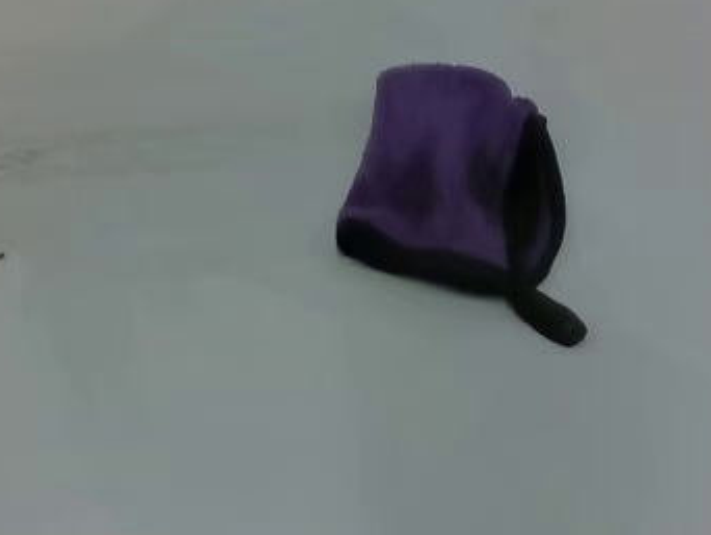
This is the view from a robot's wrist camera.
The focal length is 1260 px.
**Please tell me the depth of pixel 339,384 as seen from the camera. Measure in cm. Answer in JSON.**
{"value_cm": 55.7}

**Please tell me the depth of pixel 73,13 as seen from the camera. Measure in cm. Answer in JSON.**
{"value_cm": 69.7}

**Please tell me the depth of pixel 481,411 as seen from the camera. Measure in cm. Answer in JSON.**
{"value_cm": 55.0}

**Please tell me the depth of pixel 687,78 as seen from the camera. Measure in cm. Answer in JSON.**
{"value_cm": 67.1}

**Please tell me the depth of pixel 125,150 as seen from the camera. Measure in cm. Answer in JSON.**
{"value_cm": 63.8}

